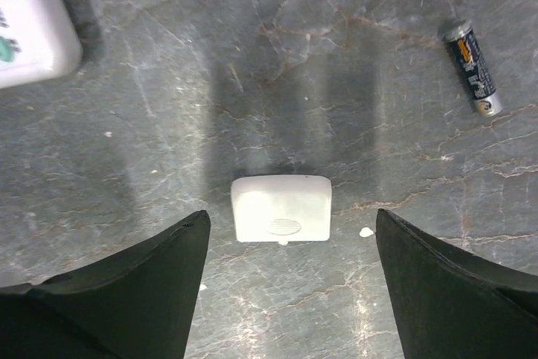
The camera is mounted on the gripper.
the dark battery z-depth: 0.132m
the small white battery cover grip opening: 0.049m
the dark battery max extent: 0.043m
